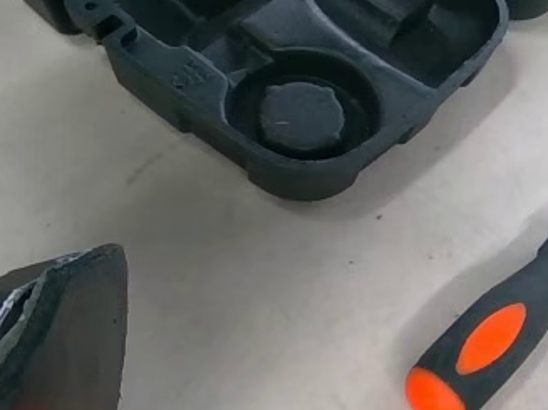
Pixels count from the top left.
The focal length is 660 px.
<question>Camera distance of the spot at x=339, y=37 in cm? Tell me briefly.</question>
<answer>That's 27.2 cm.</answer>
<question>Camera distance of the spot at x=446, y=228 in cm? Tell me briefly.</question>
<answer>That's 25.2 cm.</answer>
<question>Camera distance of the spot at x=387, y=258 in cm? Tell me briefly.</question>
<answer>That's 24.5 cm.</answer>
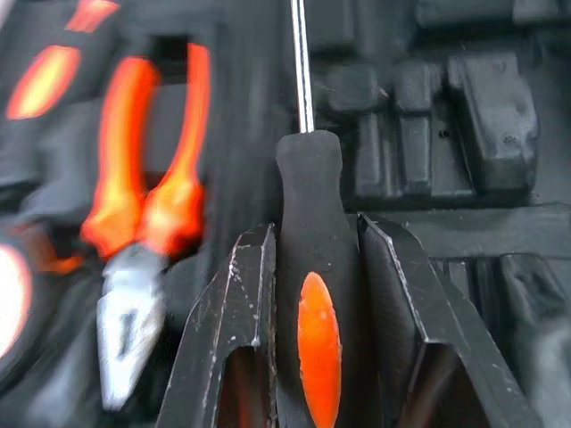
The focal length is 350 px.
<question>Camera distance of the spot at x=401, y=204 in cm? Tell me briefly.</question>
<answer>That's 11.8 cm.</answer>
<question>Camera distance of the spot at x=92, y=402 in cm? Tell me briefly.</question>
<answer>That's 9.0 cm.</answer>
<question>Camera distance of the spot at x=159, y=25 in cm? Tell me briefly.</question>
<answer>That's 16.3 cm.</answer>
